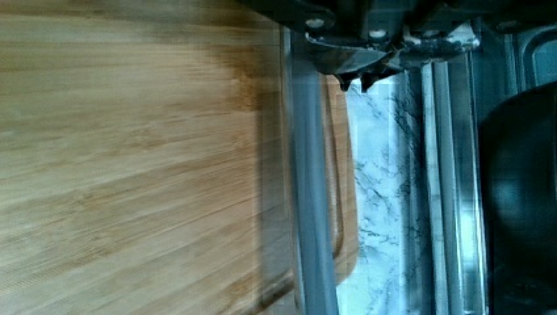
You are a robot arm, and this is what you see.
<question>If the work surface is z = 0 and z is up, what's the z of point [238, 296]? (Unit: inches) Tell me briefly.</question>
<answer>Its height is 1.0 inches.</answer>
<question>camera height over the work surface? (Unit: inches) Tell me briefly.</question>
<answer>It's 6.2 inches up.</answer>
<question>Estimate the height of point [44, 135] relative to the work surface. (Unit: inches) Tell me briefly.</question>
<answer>Its height is 1.1 inches.</answer>
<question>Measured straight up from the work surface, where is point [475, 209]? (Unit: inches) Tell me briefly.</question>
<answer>Its height is 1.8 inches.</answer>
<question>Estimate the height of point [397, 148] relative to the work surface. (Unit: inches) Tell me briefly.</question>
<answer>It's 0.0 inches up.</answer>
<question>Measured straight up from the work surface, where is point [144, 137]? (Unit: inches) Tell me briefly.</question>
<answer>It's 1.0 inches up.</answer>
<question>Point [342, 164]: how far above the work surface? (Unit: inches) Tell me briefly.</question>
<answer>Its height is 0.9 inches.</answer>
